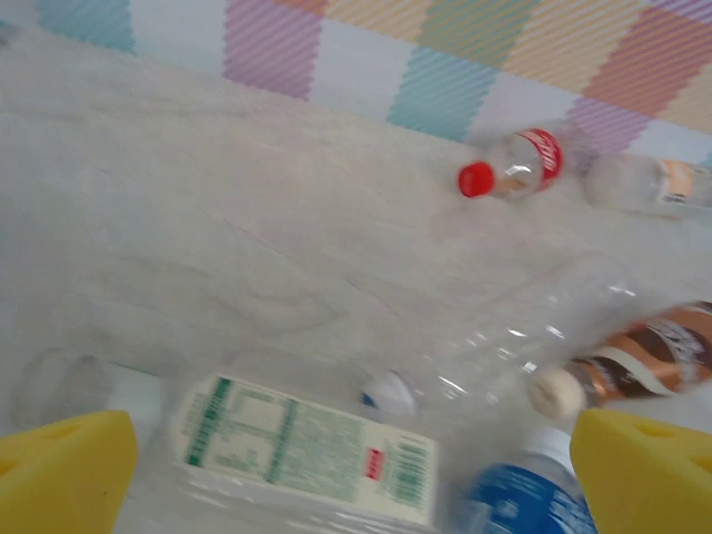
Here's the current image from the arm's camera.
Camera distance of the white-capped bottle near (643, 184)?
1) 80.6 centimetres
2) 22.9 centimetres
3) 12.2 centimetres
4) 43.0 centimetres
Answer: 4) 43.0 centimetres
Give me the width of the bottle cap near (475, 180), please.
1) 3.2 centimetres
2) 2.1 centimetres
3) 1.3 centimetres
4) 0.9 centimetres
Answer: 1) 3.2 centimetres
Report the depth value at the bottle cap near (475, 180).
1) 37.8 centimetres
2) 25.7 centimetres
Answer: 1) 37.8 centimetres
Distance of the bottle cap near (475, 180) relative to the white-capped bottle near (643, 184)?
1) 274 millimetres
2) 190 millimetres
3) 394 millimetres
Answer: 2) 190 millimetres
